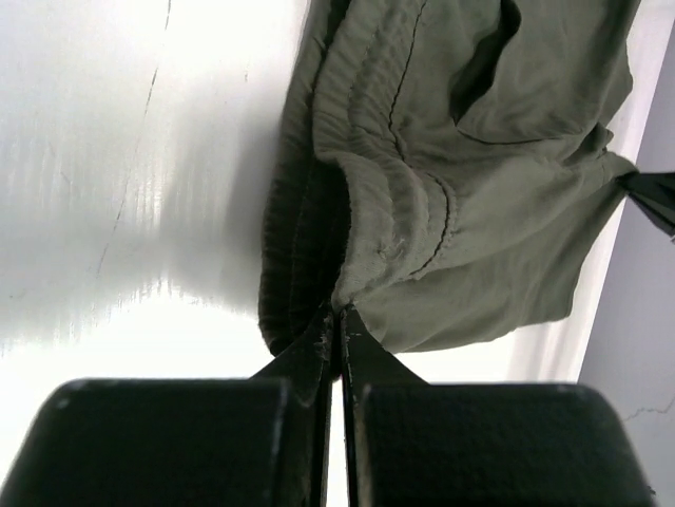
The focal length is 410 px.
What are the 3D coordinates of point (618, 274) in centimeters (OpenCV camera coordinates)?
(52.2, 4.3, 74.7)

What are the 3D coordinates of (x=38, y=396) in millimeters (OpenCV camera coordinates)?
(-97, 48, 133)

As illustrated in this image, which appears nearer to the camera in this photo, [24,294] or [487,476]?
[487,476]

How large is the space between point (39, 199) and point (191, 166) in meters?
0.049

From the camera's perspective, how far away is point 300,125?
0.594ft

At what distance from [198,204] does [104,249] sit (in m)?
0.036

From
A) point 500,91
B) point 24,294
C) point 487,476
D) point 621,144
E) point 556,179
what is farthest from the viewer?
point 621,144

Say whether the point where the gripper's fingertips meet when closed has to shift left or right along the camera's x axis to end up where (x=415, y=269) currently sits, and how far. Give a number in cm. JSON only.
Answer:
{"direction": "right", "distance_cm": 4.4}

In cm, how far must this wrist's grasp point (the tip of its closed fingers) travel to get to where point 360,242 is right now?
2.6

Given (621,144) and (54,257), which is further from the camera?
(621,144)

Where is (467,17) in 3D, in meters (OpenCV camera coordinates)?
(0.076, -0.135, 0.237)

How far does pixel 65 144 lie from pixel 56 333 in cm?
6.0

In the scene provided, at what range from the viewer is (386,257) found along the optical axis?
0.178 meters

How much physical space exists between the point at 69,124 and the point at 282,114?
0.079 m

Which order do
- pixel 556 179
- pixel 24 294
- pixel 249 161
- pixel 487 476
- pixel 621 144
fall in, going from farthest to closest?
1. pixel 621 144
2. pixel 556 179
3. pixel 249 161
4. pixel 24 294
5. pixel 487 476

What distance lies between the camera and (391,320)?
240 millimetres

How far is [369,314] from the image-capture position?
22.0 cm

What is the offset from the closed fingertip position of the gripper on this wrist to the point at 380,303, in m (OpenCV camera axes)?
(0.026, 0.011, 0.075)

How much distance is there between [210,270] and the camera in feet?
0.548

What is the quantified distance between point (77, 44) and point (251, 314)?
0.117 m

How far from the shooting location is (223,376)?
0.184 metres

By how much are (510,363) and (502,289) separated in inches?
6.28

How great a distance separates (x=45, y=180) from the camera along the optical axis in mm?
122

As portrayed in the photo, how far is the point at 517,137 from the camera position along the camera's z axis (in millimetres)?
300

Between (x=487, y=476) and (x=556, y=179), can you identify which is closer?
(x=487, y=476)

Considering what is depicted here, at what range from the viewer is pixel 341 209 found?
0.187 metres

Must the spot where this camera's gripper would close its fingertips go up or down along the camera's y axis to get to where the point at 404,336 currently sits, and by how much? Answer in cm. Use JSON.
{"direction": "down", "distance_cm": 3.5}
